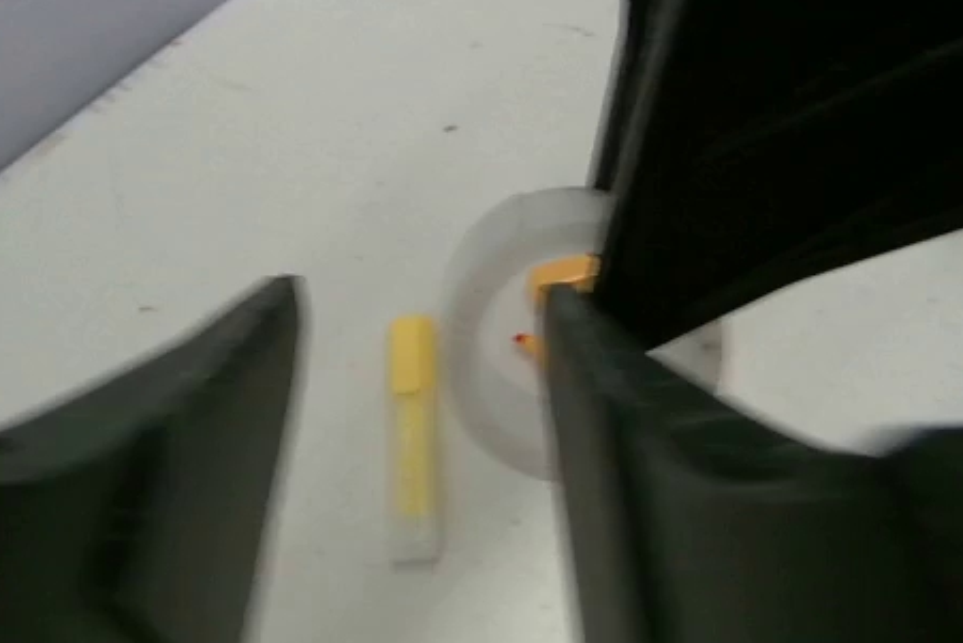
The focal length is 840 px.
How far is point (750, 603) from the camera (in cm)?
5.5
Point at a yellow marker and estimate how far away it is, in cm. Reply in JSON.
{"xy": [415, 503], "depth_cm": 37.1}
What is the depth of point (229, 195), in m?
0.517
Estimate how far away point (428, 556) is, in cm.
36.2
